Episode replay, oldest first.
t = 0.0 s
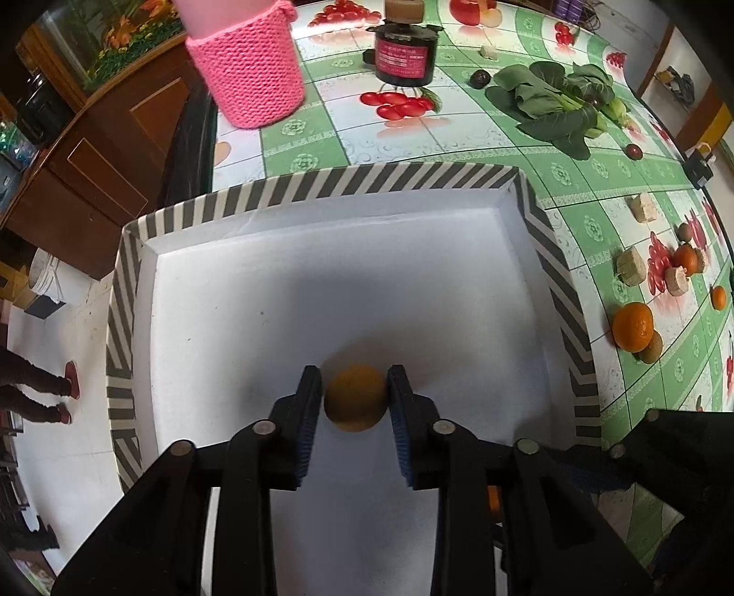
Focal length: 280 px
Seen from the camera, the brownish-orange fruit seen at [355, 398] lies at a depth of 10.5 centimeters.
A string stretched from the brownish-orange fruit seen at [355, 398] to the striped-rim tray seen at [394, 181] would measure 10.1 centimeters.
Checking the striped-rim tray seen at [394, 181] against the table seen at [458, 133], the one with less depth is the striped-rim tray.
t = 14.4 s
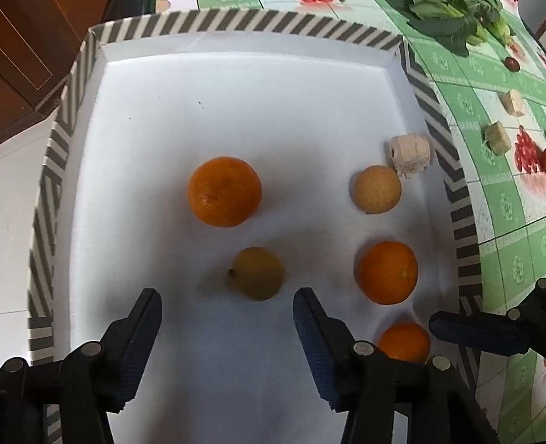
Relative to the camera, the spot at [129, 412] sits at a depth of 10.8 centimeters.
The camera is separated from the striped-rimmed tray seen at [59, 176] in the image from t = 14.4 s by 11.0 centimeters.
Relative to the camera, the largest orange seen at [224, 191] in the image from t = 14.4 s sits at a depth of 11.6 centimeters.
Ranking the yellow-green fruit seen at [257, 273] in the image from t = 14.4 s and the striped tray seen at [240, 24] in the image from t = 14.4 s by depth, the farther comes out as the striped tray.
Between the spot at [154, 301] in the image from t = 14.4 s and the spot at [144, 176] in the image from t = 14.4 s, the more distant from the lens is the spot at [144, 176] in the image from t = 14.4 s.
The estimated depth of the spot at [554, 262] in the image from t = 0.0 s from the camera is 11.5 centimeters.
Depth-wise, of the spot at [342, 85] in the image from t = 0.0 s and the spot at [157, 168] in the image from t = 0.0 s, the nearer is the spot at [342, 85] in the image from t = 0.0 s.
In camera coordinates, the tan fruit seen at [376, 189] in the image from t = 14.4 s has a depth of 13.8 centimeters.
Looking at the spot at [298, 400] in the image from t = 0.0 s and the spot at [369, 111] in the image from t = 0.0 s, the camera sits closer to the spot at [298, 400] in the image from t = 0.0 s.
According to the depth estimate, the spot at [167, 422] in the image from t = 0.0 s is 11.6 centimeters from the camera.
